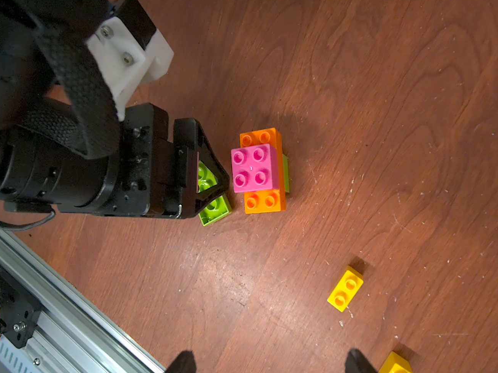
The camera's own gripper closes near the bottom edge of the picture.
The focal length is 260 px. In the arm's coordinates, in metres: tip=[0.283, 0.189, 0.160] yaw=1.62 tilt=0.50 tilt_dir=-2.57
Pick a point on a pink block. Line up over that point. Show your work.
Pink block: pixel (260, 170)
Where the gripper would land: (315, 273)
Offset right in the image: about -0.036 m
Offset up in the image: about 0.082 m
Image right, in the arm's axes = (cos(yaw), sin(yaw)) = (cos(1.62), sin(1.62)) = (-0.049, 0.999)
Image up, in the arm's axes = (-sin(yaw), cos(yaw)) = (-0.999, -0.049)
Move = offset right * image right + offset up * image up = -0.036 * (-0.049, 0.999) + 0.082 * (-0.999, -0.049) = (-0.080, -0.040) m
Target = tip + move = (0.283, 0.189) + (-0.080, -0.040) = (0.203, 0.149) m
Length of the move = sqrt((-0.080)^2 + (-0.040)^2) = 0.089 m
Lined up before moving (within 0.02 m)? 0.089 >= 0.02, so no
